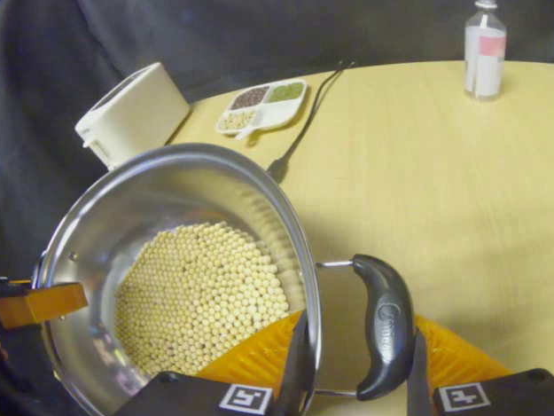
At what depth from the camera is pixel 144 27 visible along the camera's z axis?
0.493 metres

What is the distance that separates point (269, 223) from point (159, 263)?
4.83 inches

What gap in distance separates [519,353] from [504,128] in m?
0.327

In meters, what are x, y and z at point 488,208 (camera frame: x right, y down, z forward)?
(0.216, 0.003, 0.235)

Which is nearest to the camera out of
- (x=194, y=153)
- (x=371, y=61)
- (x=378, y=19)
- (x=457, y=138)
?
(x=194, y=153)

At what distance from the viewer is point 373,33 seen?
43.5cm

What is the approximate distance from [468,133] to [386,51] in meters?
0.299

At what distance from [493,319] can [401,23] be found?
22.10 inches

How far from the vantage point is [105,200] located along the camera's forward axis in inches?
8.61

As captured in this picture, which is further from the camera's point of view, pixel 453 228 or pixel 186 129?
pixel 186 129

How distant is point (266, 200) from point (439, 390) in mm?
131

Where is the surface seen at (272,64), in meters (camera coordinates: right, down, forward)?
(-0.028, -0.356, 0.562)

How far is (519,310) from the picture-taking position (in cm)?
16.5

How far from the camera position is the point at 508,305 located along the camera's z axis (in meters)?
0.173

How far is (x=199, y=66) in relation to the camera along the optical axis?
60.1 cm

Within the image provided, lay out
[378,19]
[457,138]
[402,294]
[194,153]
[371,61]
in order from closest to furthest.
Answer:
[402,294] < [194,153] < [457,138] < [378,19] < [371,61]

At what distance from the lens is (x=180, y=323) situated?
0.658 ft

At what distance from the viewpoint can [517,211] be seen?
0.218m

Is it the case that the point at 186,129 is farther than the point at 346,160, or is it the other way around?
the point at 186,129

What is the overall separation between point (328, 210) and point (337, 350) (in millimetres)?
169

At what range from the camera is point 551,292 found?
15.6 centimetres

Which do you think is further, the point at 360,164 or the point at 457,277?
the point at 360,164

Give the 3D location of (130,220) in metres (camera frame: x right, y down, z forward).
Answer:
(-0.137, 0.014, 0.239)
